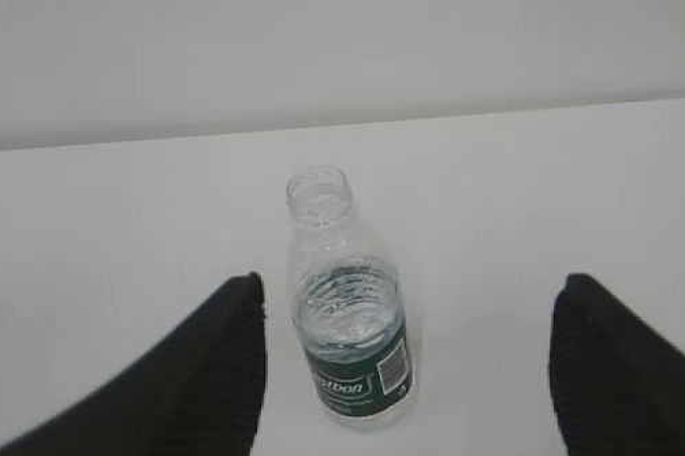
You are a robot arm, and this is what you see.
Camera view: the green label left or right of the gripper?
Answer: Looks like left.
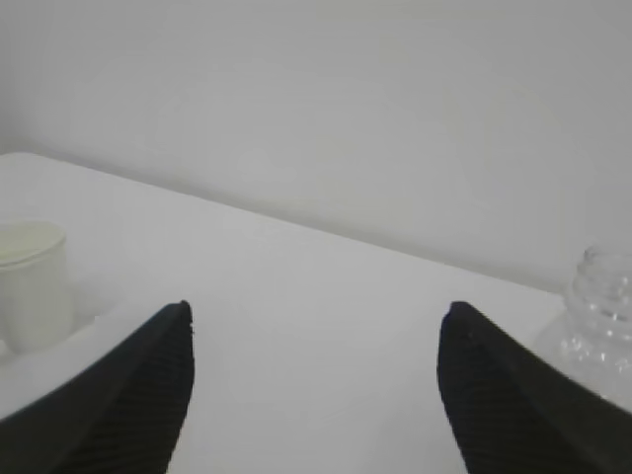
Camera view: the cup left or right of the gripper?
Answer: Looks like left.
